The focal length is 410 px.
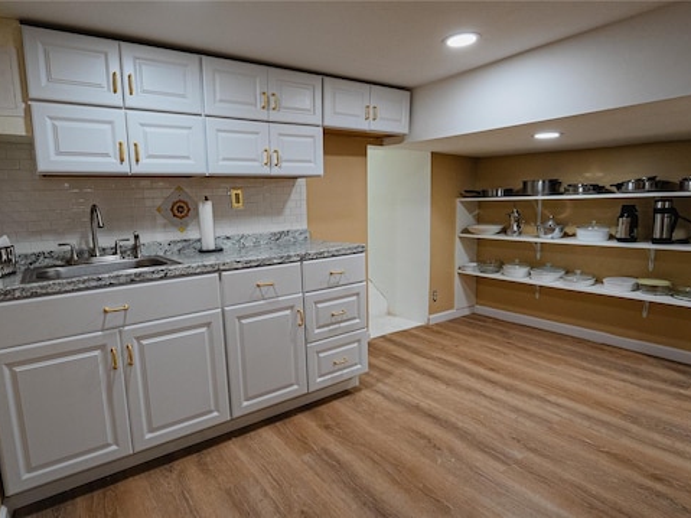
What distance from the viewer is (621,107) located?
206cm

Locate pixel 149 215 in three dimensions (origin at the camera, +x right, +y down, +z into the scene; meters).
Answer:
(-1.17, -0.26, 2.45)

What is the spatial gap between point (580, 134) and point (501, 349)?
174cm

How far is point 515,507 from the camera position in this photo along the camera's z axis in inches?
67.0

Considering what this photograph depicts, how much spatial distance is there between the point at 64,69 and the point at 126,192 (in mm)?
685

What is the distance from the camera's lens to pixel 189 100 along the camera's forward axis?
7.27ft

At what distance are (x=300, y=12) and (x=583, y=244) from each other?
9.52 feet

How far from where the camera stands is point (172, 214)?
253cm

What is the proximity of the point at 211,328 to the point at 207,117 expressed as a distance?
115 cm

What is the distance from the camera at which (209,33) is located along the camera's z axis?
205 centimetres

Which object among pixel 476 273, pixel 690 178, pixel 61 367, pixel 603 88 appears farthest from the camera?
pixel 476 273

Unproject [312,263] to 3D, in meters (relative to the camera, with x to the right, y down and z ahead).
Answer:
(-0.19, 0.03, 2.39)

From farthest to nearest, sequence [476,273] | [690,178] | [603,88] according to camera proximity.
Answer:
[476,273]
[690,178]
[603,88]

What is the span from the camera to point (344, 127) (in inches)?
112

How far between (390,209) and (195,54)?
2586mm

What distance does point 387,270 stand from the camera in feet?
14.8

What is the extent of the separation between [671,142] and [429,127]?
185cm

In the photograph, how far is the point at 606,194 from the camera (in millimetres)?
3196

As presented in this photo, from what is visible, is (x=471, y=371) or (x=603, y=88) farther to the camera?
(x=471, y=371)

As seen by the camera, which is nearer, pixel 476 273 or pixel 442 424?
pixel 442 424

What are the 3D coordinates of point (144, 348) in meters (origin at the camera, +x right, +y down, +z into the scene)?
(-0.92, 0.41, 1.89)

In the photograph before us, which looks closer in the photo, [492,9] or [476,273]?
[492,9]

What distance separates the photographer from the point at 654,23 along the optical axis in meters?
1.90
